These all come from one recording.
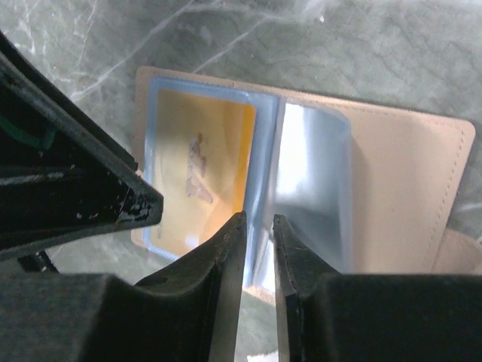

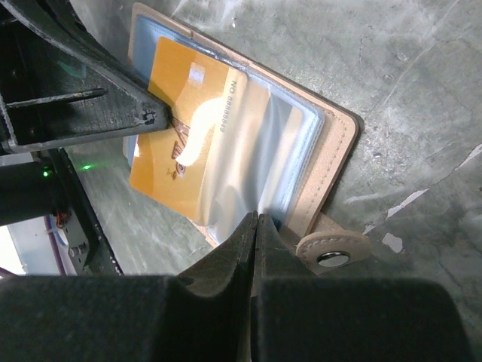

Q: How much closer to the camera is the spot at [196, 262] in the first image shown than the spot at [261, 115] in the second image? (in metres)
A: 0.05 meters.
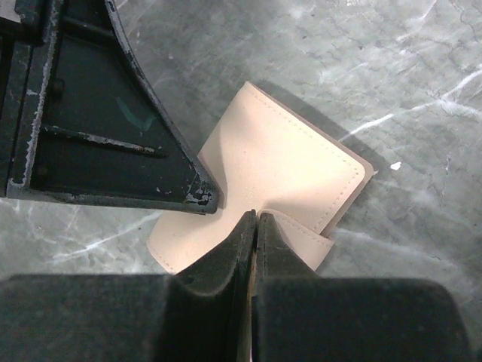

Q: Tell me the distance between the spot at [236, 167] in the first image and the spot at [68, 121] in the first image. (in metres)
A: 0.07 meters.
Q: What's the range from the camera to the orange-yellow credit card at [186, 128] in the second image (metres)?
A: 0.17 meters.
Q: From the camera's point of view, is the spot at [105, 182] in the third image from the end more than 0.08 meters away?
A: Yep.
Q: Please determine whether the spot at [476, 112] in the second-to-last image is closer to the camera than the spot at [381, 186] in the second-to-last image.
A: Yep.
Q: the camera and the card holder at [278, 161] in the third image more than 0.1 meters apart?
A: Yep.
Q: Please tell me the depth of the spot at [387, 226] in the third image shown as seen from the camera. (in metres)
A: 0.15 meters.
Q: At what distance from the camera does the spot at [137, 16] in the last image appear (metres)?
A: 0.20 meters.
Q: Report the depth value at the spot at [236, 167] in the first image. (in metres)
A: 0.16 meters.
